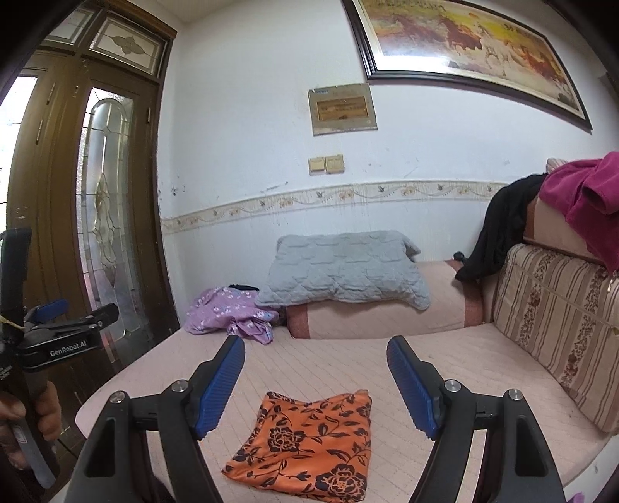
The range from the camera to the pink bed at (348, 360) is 719 mm.
Between the point at (359, 432) and the point at (256, 369), the object deeper in the scene is the point at (256, 369).
Looking through the camera, the point at (327, 72) is about 948 mm away.
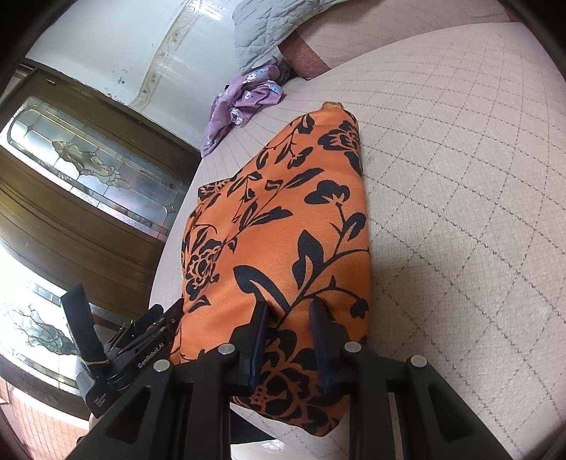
The range from the camera to the orange garment at (283, 230) is 141 mm.
Between the point at (246, 277) and the point at (125, 112), the object deeper in the scene is the point at (125, 112).
Looking through the camera, the point at (394, 313) is about 124 mm away.
